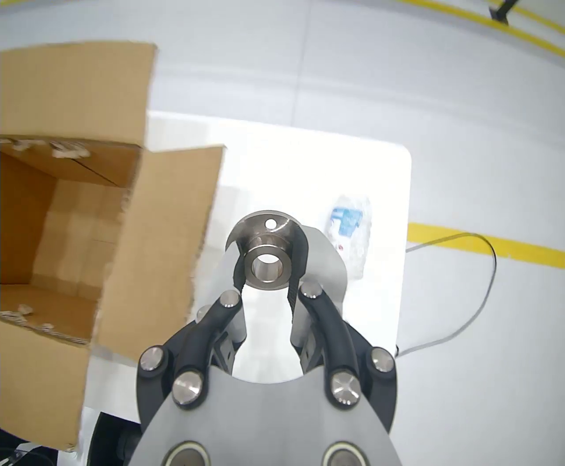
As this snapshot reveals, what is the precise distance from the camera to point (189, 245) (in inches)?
8.08

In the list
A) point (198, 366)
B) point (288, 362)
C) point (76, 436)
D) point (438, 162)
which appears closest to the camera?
point (198, 366)

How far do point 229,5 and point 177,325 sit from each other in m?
1.940

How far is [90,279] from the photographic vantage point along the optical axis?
376 mm

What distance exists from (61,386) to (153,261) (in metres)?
0.165

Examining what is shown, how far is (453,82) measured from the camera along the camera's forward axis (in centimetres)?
118.5

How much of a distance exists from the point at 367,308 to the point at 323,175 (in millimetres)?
255

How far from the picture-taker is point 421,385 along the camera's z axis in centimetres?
86.4

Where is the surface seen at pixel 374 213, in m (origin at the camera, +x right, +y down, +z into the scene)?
(0.182, -0.035, 0.402)

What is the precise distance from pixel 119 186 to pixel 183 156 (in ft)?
0.846

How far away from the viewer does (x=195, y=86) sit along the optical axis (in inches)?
45.50

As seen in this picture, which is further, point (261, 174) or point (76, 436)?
point (261, 174)

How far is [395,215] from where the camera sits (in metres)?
0.402

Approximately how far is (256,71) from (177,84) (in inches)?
17.90

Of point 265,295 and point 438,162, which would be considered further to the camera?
point 438,162

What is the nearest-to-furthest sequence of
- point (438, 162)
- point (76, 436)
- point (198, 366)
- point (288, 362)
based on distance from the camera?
point (198, 366)
point (76, 436)
point (288, 362)
point (438, 162)

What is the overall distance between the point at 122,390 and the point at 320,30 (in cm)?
185.8

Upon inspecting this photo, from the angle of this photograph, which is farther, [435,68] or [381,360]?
[435,68]

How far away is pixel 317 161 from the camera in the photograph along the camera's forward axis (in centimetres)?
42.0

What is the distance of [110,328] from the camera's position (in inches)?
8.54

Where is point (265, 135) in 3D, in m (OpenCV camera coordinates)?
(-0.027, -0.196, 0.428)

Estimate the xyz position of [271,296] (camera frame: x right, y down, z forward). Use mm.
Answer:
(-11, 113, 376)

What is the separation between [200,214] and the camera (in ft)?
0.681
